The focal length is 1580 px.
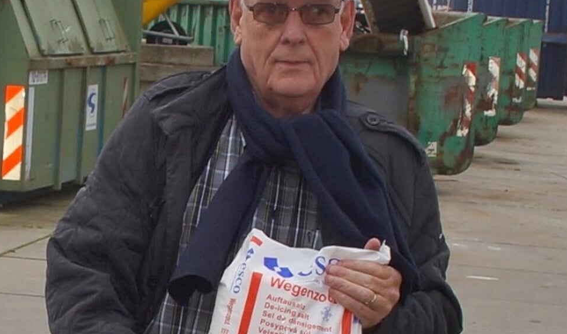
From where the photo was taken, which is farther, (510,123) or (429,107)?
(510,123)

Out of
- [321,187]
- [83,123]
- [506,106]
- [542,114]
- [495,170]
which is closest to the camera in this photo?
[321,187]

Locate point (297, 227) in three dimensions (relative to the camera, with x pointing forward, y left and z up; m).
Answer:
(2.74, -0.02, -0.10)

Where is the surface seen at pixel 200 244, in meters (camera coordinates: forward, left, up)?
(2.65, 0.14, -0.13)

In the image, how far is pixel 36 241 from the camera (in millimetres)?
10163

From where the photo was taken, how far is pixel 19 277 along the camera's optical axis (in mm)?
8864

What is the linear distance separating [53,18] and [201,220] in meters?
8.88

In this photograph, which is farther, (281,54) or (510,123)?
(510,123)

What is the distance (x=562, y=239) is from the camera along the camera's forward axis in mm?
11844

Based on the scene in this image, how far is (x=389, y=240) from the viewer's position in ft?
8.91

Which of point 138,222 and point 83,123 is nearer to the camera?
point 138,222

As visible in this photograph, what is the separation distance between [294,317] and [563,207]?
452 inches

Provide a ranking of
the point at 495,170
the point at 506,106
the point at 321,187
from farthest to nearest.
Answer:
the point at 506,106, the point at 495,170, the point at 321,187

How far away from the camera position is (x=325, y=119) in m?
2.74

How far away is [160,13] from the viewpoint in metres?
16.9

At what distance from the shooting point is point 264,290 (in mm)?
2565

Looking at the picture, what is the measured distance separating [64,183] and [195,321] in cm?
960

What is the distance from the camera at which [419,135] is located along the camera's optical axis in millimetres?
13467

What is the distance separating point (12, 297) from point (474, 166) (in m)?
9.43

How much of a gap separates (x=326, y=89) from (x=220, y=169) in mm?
254

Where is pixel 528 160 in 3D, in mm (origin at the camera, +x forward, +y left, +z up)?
(18179, -2812, 77)

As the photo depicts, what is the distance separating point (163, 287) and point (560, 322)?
6137 mm

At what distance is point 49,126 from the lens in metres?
11.4
